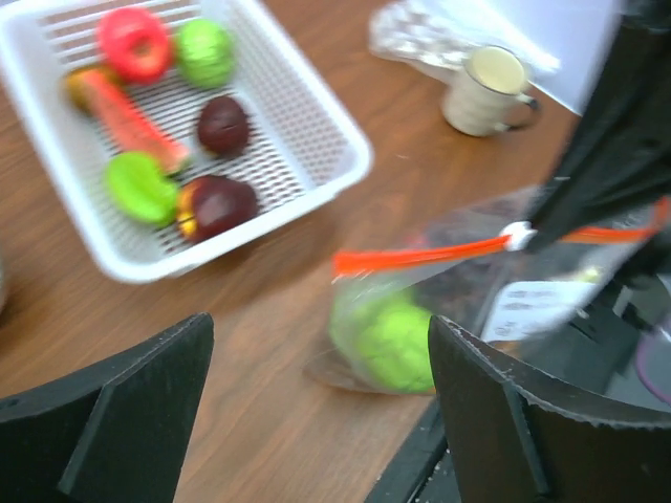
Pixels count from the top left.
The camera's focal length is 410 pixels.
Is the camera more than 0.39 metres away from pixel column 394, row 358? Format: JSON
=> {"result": false}
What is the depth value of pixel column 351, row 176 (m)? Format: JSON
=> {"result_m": 0.391}
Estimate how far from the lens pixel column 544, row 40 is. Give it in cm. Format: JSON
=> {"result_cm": 65.7}
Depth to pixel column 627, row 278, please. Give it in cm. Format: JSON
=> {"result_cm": 47.1}
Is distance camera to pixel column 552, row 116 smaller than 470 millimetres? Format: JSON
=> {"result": false}
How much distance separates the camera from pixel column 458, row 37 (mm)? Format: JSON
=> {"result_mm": 651}
